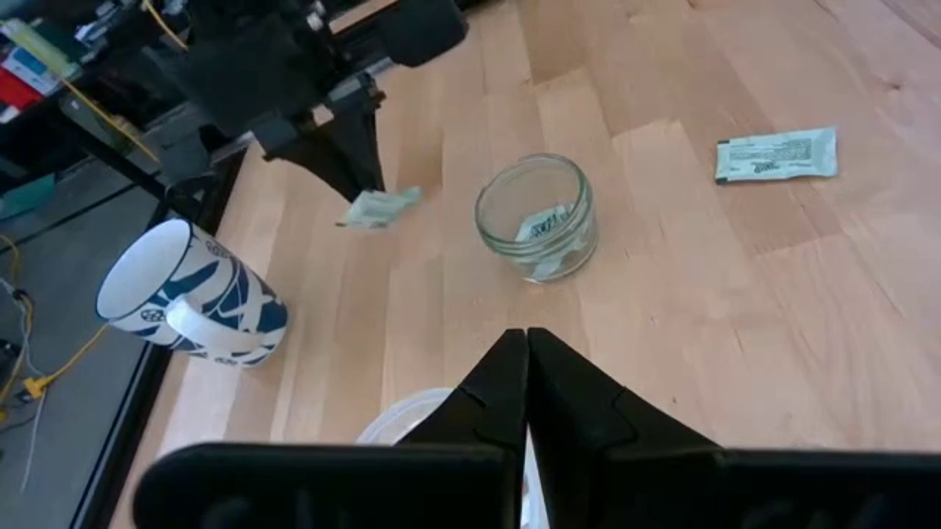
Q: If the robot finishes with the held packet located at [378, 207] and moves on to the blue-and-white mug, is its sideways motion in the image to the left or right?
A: left
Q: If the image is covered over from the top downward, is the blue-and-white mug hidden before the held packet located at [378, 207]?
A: no
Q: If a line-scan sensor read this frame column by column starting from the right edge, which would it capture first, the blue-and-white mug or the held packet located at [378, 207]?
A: the held packet
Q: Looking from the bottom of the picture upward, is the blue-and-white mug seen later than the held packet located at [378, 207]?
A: no
